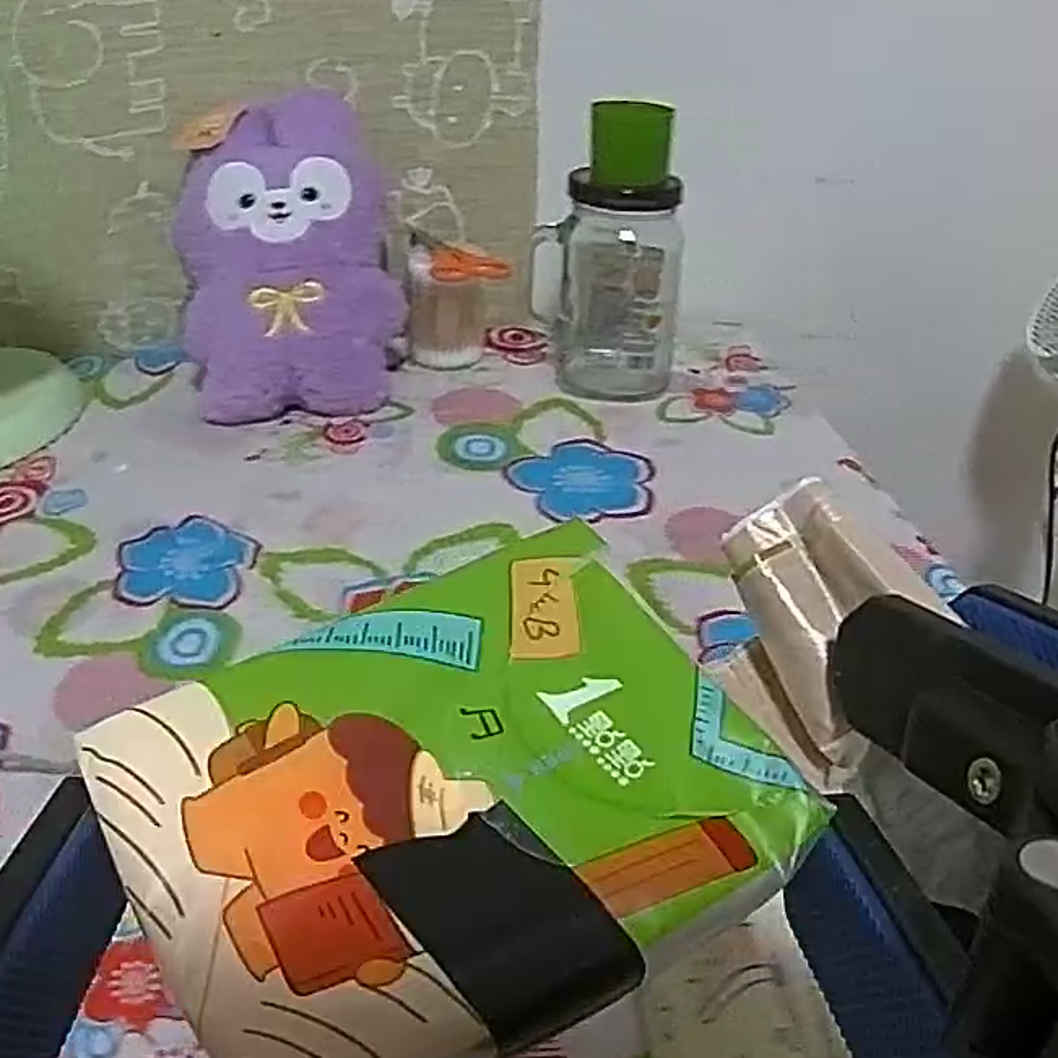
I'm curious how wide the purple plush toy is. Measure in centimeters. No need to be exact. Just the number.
13
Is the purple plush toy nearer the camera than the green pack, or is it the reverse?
green pack
